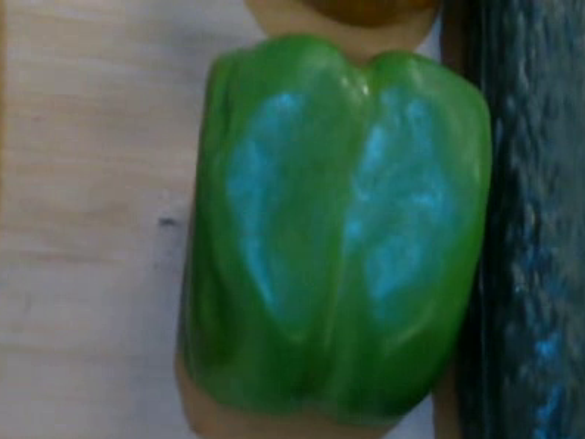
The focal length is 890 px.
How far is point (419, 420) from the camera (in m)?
0.236
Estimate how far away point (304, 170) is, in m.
0.179
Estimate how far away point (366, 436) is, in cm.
23.4
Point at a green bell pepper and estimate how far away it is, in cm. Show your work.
Position in the image: (344, 173)
Edge pixels: (317, 406), (355, 66)
Size in pixels = sqrt((355 - 317)^2 + (406 - 66)^2) = 342 px
True size: about 7.3 cm
Distance from the camera = focal length * true size / size in pixels = 890 * 7.3 / 342 = 19.0 cm
